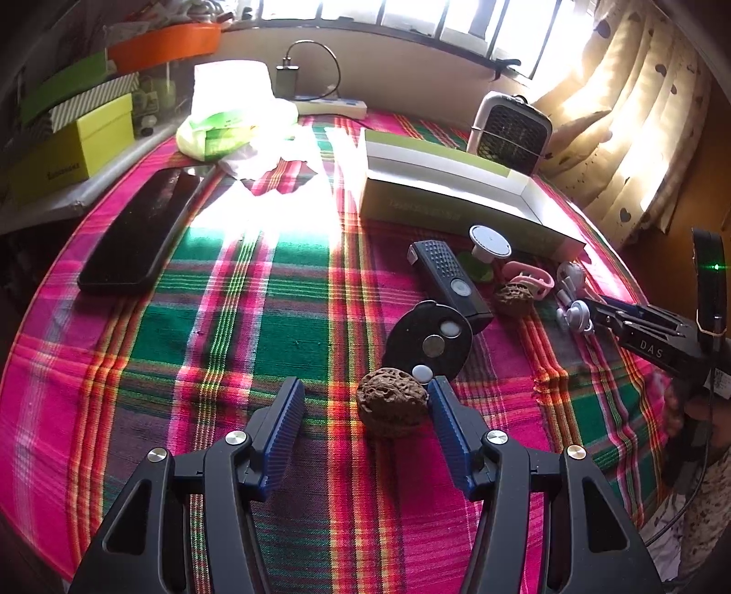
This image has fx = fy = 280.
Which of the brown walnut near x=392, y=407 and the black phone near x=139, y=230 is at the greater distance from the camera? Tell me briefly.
Farther: the black phone
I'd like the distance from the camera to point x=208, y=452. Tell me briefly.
Close to 6.5 centimetres.
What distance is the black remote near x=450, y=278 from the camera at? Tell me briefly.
Roughly 16.0 centimetres from the viewpoint.
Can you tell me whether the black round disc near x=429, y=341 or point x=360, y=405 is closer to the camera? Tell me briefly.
The nearer one is point x=360, y=405.
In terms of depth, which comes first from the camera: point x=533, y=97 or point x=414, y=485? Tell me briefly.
That would be point x=414, y=485.
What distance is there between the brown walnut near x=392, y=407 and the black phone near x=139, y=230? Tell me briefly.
Around 20.9 centimetres, point to point.
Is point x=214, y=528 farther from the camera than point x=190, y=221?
no
